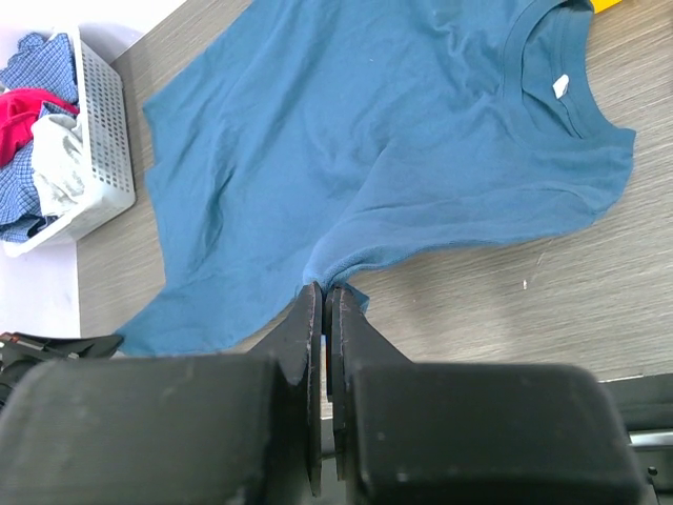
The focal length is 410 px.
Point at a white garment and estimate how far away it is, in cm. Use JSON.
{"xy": [57, 132], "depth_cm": 59.7}
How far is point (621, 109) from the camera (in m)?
0.363
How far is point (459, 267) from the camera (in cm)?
42.0
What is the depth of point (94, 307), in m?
0.732
